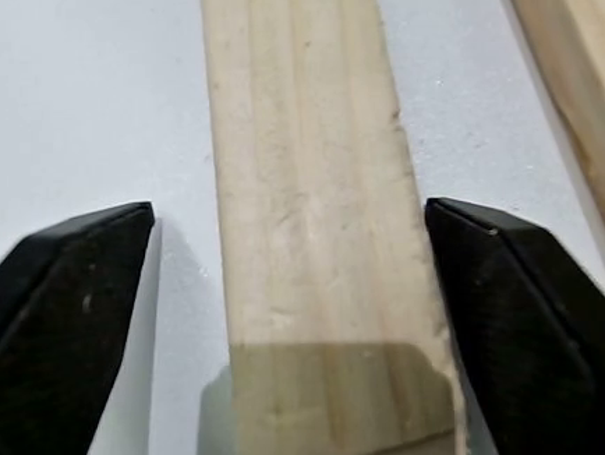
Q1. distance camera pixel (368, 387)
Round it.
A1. About 7cm.

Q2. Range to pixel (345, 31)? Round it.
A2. About 9cm.

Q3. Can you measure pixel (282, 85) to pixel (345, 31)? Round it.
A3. About 2cm.

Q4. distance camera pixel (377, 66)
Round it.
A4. About 8cm.

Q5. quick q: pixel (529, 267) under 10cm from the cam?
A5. Yep.

